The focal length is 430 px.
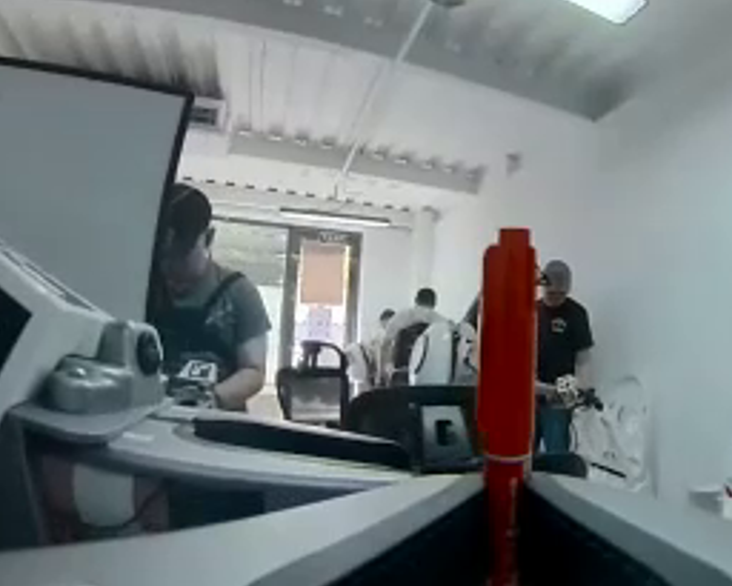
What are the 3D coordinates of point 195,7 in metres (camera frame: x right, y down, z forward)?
(-0.961, -1.432, 2.038)

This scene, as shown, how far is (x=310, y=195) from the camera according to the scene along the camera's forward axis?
196.79 inches

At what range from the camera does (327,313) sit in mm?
4738

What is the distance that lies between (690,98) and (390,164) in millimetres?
2882

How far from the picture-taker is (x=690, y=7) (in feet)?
4.817

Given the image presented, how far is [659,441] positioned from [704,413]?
0.342 metres

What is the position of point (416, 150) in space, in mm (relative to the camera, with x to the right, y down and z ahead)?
(427, -1337, 3923)

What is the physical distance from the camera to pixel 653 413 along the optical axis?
6.104 ft

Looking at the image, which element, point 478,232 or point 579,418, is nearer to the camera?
point 579,418

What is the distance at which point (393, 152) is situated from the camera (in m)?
4.039

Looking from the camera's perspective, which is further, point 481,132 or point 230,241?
point 230,241

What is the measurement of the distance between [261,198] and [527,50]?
3388 mm

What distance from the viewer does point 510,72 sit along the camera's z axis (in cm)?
240.4

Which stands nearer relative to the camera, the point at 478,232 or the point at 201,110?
the point at 201,110

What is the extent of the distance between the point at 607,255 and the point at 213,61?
287.9 cm

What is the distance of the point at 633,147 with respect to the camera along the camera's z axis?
2.115 metres

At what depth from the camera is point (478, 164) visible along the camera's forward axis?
4.077 m

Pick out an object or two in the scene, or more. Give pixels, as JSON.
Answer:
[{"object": "marker", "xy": [507, 410]}]
